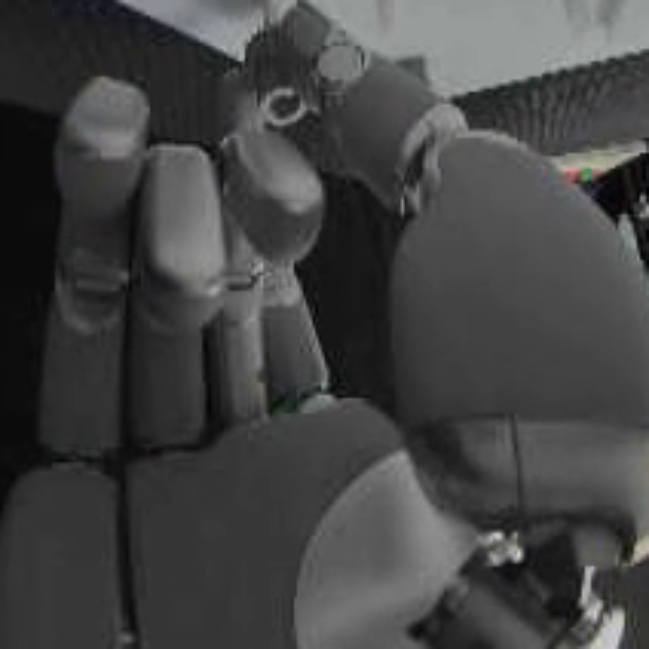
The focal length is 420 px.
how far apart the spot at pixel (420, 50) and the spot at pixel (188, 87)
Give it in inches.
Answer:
I get 4.9 in.
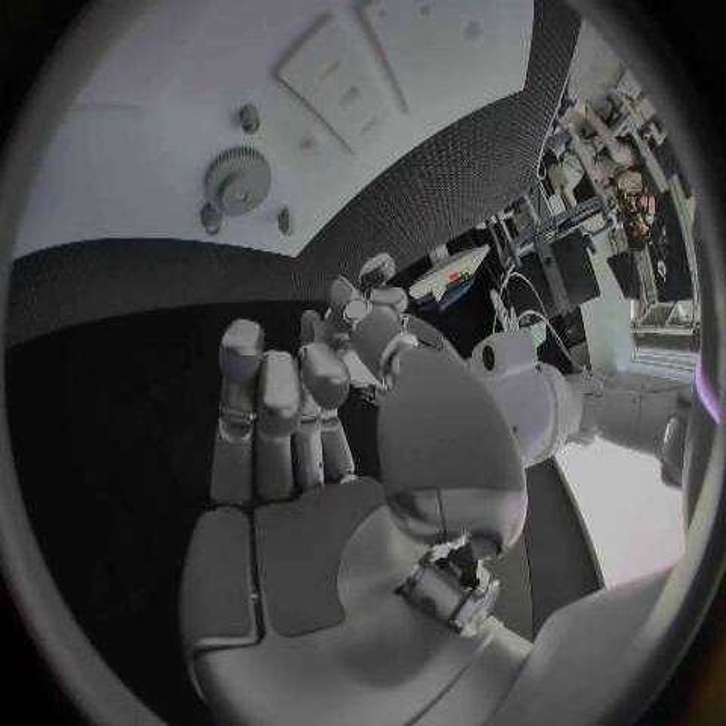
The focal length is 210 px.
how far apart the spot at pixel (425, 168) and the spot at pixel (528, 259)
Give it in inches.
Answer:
I get 46.3 in.
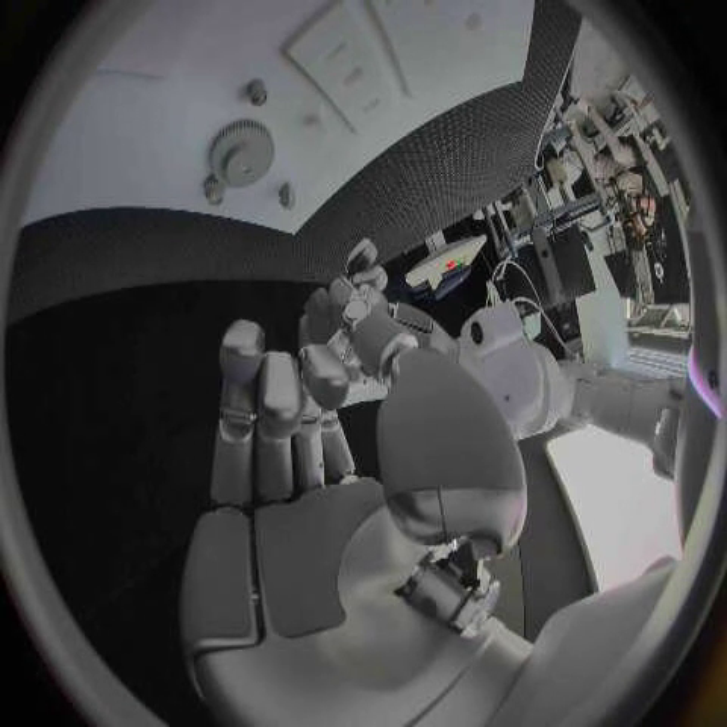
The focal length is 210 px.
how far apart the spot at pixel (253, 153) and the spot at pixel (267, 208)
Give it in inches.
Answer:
I get 3.8 in.
